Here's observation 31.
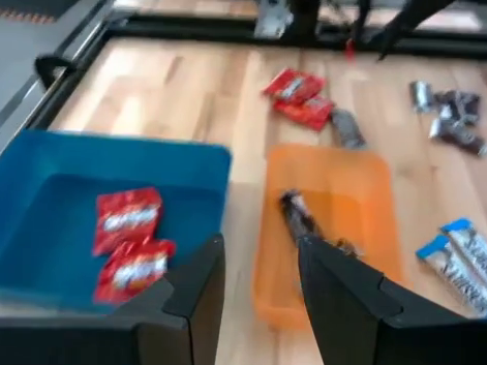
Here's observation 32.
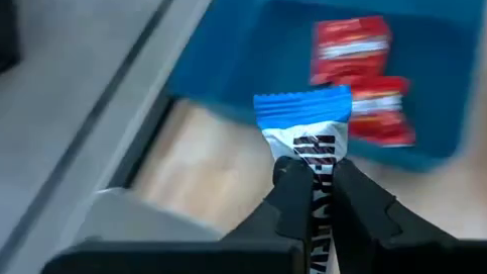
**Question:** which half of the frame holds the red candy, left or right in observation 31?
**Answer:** Left

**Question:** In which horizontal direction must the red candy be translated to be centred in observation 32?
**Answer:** Left

